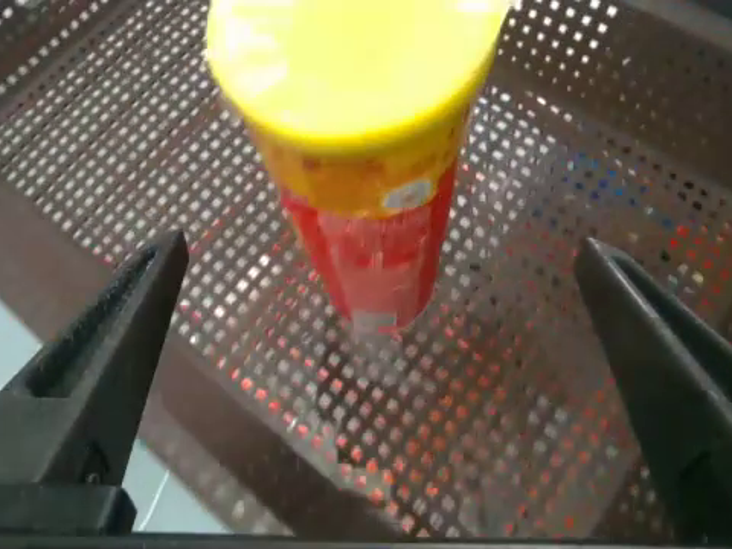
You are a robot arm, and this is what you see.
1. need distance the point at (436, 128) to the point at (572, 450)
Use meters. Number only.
0.237
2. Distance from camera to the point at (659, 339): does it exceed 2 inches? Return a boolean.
True
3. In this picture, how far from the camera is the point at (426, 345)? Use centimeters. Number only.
31.3
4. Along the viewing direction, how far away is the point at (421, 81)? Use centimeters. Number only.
11.3
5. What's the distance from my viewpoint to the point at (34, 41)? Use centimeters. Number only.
36.3
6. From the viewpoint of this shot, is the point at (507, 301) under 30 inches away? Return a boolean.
True
